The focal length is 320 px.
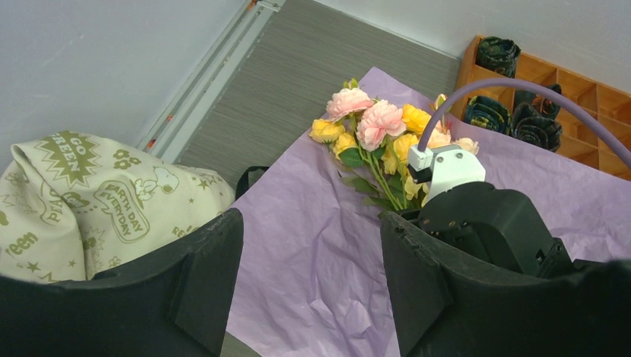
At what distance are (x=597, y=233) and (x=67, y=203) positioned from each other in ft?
2.08

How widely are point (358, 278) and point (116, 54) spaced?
0.43m

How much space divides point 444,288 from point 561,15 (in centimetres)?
70.7

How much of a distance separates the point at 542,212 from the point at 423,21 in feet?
1.41

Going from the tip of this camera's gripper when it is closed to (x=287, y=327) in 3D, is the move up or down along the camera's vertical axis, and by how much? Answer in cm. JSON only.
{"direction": "down", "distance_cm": 13.5}

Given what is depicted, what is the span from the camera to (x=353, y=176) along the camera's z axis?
514 mm

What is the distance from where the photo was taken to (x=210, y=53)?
622mm

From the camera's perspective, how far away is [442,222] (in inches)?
8.49

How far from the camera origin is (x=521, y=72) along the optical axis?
0.66 meters

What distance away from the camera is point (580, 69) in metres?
0.63

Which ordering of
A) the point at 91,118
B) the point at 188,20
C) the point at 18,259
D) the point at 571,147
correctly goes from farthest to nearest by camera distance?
the point at 571,147 → the point at 188,20 → the point at 91,118 → the point at 18,259

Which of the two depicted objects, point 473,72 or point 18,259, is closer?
point 18,259

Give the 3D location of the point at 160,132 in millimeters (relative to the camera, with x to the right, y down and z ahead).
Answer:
(-267, -84, 552)

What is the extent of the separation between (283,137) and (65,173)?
300mm

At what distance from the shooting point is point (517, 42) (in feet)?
2.04

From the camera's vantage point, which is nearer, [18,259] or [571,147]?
[18,259]

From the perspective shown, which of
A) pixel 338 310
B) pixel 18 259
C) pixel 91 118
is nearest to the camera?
pixel 18 259

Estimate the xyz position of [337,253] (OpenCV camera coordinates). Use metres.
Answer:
(0.029, 0.096, 0.426)

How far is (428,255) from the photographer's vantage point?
90 millimetres

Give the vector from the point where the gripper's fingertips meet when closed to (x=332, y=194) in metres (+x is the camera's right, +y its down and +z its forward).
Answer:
(0.028, 0.003, 0.336)

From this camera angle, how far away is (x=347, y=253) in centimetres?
43.9

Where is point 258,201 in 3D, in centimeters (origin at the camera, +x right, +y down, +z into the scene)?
(-7.6, 2.8, 42.9)

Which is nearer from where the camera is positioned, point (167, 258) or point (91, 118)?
point (167, 258)

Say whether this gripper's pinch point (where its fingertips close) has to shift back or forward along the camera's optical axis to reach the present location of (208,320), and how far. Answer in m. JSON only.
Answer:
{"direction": "back", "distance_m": 0.048}

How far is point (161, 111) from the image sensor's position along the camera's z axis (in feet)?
1.84

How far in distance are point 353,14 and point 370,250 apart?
50.2 cm

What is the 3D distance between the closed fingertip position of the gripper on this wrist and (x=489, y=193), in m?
0.13
